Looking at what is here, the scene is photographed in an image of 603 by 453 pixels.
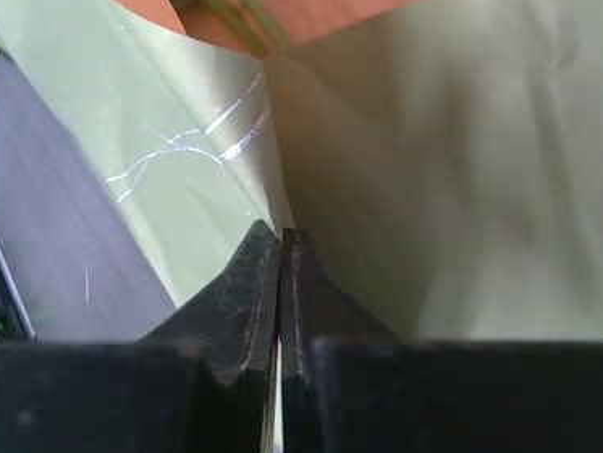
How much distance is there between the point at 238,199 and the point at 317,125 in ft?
0.216

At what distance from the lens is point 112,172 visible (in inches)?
9.25

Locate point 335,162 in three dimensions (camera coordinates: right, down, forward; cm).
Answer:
(1.2, -2.3, 22.3)

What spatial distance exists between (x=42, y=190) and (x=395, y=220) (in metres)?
0.335

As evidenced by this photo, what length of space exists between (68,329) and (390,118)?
315mm

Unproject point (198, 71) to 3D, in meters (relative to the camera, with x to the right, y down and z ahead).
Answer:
(-0.025, -0.037, 0.149)

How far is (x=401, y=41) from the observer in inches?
7.88

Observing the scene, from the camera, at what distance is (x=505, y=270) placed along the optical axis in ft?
0.607

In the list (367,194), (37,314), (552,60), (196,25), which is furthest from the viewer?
(37,314)

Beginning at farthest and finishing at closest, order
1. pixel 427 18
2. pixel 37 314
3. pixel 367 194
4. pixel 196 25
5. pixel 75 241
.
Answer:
1. pixel 37 314
2. pixel 75 241
3. pixel 196 25
4. pixel 367 194
5. pixel 427 18

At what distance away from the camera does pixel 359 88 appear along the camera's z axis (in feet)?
0.707

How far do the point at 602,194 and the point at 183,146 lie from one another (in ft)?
0.380

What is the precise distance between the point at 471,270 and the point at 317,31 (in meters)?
0.105

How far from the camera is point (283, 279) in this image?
0.107m

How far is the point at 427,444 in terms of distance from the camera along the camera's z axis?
0.105 feet

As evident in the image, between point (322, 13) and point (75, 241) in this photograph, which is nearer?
point (322, 13)

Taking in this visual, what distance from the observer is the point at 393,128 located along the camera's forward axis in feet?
0.678

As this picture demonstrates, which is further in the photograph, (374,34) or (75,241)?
(75,241)

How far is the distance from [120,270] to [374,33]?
0.744 ft

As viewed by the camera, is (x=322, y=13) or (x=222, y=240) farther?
(x=322, y=13)

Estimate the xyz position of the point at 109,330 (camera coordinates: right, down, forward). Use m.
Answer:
(-0.116, 0.062, 0.387)

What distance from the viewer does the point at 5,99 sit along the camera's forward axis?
0.512 m

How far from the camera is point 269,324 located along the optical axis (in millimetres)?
87
